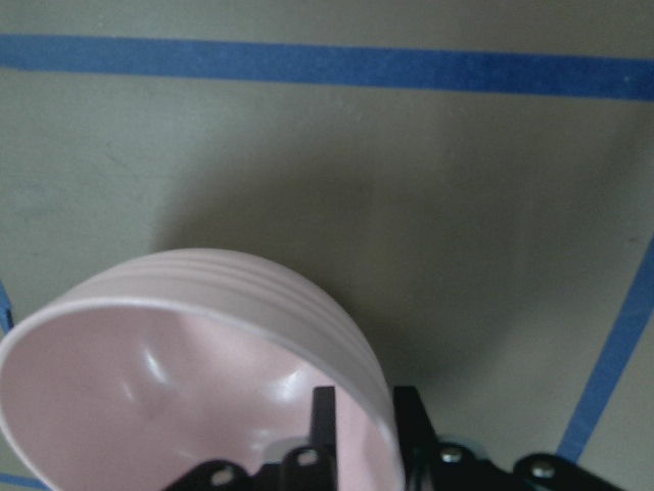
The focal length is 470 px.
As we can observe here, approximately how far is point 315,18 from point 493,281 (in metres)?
0.096

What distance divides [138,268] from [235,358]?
7.6 centimetres

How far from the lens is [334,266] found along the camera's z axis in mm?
160

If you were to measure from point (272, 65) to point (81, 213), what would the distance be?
0.088 m

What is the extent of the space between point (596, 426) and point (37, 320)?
0.193 m

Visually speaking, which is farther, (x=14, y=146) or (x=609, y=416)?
(x=609, y=416)

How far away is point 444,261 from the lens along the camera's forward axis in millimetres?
153

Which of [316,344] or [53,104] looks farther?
[53,104]

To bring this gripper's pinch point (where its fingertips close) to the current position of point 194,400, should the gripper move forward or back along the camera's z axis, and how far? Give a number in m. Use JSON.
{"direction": "forward", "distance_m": 0.026}

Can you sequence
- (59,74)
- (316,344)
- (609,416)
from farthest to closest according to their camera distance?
(609,416)
(59,74)
(316,344)

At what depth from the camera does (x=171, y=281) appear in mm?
114

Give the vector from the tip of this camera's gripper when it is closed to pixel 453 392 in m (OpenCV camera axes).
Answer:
(0.036, -0.002, 0.023)

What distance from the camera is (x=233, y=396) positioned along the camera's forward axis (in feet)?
0.620

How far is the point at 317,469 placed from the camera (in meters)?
0.110

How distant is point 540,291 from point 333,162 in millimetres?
79

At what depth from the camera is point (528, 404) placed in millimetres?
181

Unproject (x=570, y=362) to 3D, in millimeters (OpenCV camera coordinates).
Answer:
(86, 41, 167)

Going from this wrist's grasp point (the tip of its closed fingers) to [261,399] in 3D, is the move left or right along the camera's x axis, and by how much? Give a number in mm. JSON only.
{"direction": "left", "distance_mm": 39}

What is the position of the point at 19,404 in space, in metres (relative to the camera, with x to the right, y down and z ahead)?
(-0.093, 0.047, 0.142)

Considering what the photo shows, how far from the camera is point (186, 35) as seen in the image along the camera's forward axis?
128 mm

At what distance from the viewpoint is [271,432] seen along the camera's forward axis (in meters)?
0.188

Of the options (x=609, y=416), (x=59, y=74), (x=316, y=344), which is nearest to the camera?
(x=316, y=344)

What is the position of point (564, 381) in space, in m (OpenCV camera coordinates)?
(0.086, 0.049, 0.172)

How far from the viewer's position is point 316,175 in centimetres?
14.4

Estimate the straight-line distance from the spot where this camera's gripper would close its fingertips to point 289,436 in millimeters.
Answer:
42

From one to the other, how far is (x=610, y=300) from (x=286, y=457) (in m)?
0.112

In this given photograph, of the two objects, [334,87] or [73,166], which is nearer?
[334,87]
